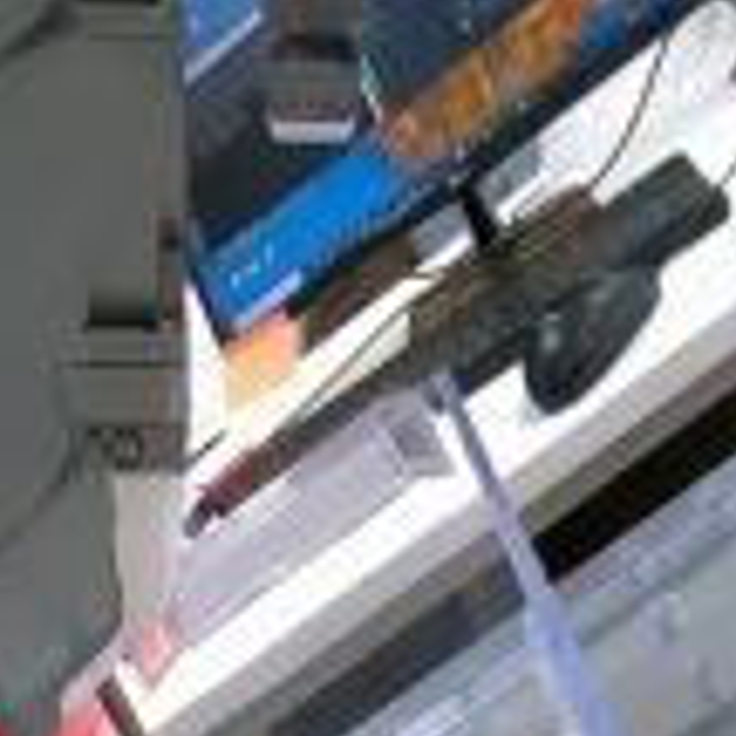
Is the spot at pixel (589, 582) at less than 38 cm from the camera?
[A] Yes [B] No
[A] Yes
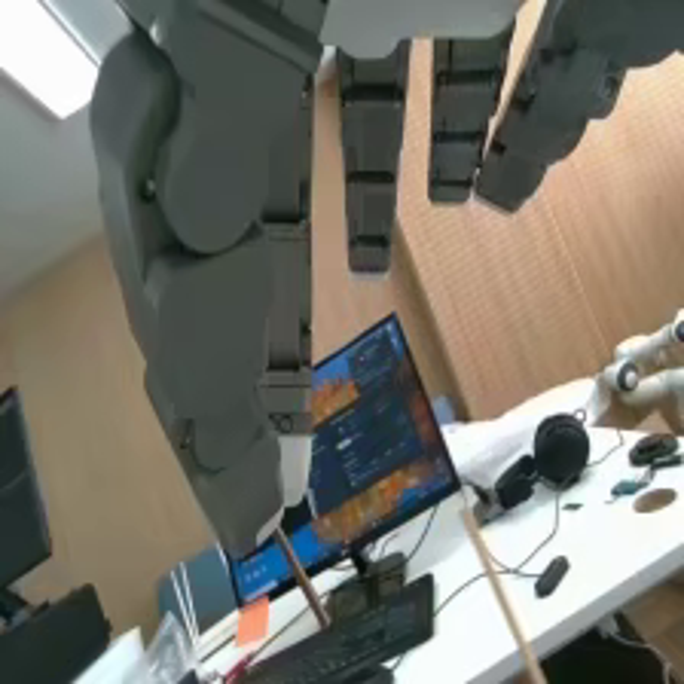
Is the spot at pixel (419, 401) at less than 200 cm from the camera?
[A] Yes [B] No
[A] Yes
